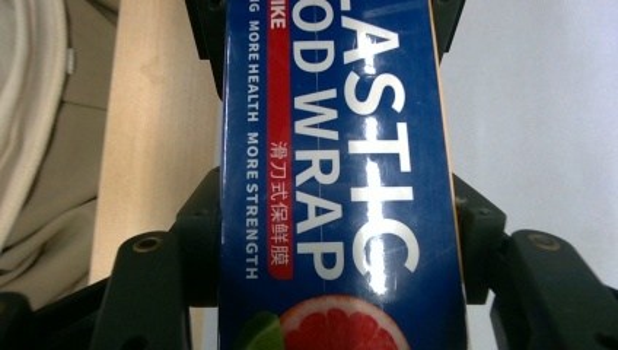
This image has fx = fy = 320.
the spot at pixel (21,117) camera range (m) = 0.187
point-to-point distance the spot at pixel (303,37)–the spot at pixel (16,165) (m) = 0.206
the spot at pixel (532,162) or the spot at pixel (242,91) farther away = spot at pixel (532,162)
